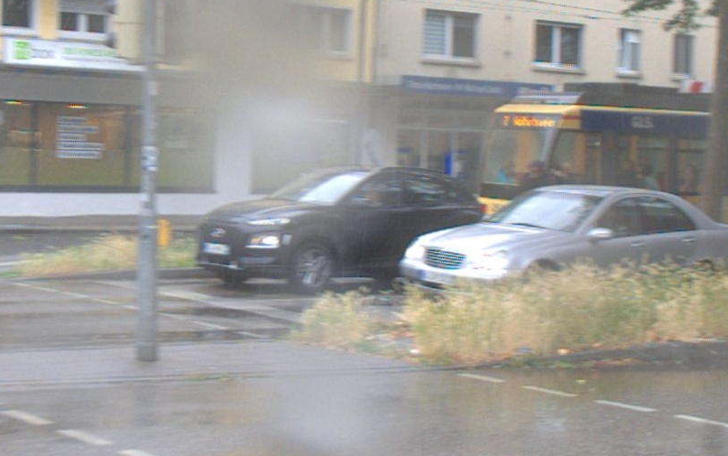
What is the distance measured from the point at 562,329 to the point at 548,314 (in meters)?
0.30

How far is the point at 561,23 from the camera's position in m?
45.2

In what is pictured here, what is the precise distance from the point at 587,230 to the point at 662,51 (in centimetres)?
3285

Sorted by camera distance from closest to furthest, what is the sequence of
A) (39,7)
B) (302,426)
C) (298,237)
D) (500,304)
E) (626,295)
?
(302,426) < (500,304) < (626,295) < (298,237) < (39,7)

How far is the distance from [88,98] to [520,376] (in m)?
23.9

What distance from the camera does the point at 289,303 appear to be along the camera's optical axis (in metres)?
16.5

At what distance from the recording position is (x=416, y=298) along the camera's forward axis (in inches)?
554

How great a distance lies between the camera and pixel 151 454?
785cm

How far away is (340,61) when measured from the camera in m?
39.7

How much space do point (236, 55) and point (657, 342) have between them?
25.4m

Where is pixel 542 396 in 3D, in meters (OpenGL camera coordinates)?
(1.52, -1.38, -12.90)

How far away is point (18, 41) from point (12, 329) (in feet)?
65.9

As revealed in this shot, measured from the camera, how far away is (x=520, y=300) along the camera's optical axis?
43.0 ft

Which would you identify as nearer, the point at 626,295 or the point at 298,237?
the point at 626,295

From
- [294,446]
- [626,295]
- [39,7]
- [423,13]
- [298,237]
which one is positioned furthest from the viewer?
[423,13]

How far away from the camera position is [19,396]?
31.0 feet

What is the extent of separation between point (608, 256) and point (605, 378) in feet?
12.4

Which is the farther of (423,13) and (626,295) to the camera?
(423,13)

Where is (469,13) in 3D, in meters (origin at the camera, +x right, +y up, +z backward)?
(3.07, 5.95, -42.89)

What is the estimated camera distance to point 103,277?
61.2ft

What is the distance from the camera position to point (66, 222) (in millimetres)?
34437

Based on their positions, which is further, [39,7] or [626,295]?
[39,7]

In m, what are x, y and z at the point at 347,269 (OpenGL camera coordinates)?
(-0.20, -0.49, -18.14)
